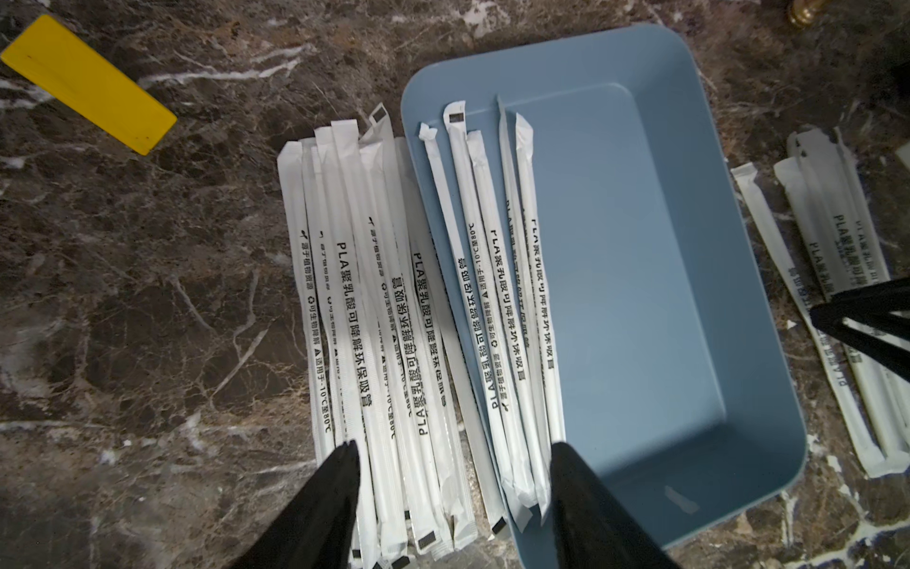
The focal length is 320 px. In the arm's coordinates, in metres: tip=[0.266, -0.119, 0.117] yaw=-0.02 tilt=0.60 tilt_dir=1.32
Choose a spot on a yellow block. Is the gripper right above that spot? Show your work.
Yellow block: at (131, 103)
Where the gripper would land: (422, 384)
Offset right in the picture ≈ -0.162 m
Offset up in the picture ≈ 0.150 m
Picture right, in the arm's axes = (cos(yaw), sin(yaw)) = (cos(-0.02), sin(-0.02)) = (1.000, -0.020)
Picture up, in the arm's axes = (-sin(yaw), cos(yaw)) = (0.020, 1.000)
Move = offset right × picture right + offset up × picture up = -0.162 × (1.000, -0.020) + 0.150 × (0.020, 1.000) = (-0.159, 0.153) m
Goal = tip + move = (0.266, -0.119) + (-0.159, 0.153) = (0.107, 0.034) m
Distance to move = √((-0.159)² + 0.153²) = 0.221 m
Lined up (within 0.02 m)? 0.221 ≥ 0.02, so no
